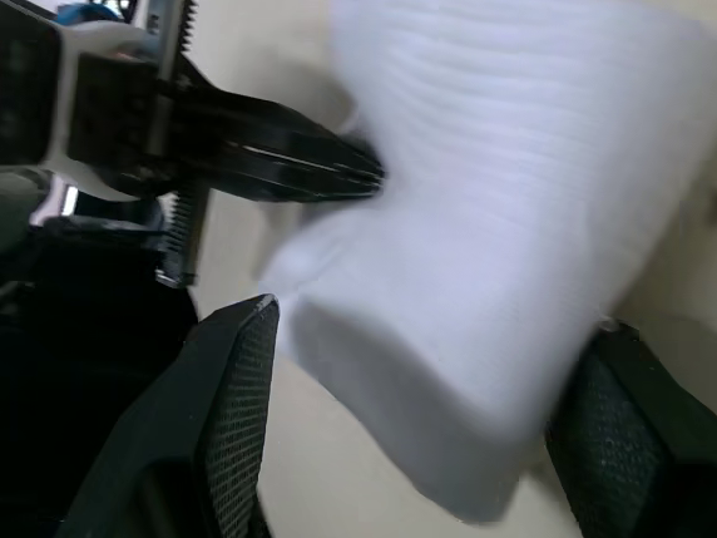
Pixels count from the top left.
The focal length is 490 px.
real distance the spot at pixel (122, 196) to the spot at pixel (544, 311) (mm) = 156
real distance the spot at pixel (120, 35) to the spot at pixel (82, 162) (mm) = 41
real distance the spot at pixel (361, 137) to the spot at pixel (243, 166) (mm) = 38
how much farther the spot at pixel (82, 162) is than the spot at pixel (544, 311) (mm) = 79
